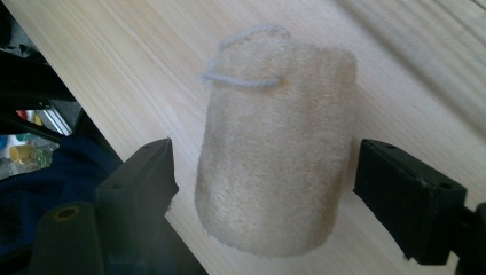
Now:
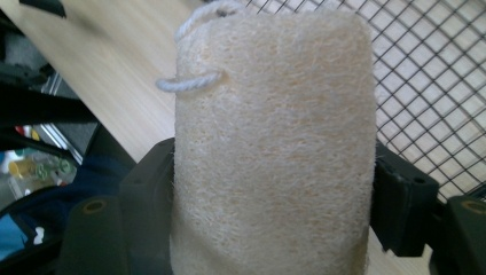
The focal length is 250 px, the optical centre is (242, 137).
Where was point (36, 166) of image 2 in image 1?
[35, 152]
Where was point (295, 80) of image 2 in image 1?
moved
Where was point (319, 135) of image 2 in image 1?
moved
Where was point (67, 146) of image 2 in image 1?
[68, 132]
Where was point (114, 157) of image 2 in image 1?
[94, 139]
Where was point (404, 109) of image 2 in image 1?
out of view
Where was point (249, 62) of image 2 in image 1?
moved
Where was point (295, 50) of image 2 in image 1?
moved
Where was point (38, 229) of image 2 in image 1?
out of view
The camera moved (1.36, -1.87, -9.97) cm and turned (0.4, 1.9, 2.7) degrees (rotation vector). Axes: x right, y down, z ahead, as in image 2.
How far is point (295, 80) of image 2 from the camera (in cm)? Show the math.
Same point in image 1: it moved, so can't triangulate
Depth by eye ≈ 6.0 cm
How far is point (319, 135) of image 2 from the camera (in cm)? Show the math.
Same point in image 1: it moved, so can't triangulate
Depth by eye ≈ 6.2 cm
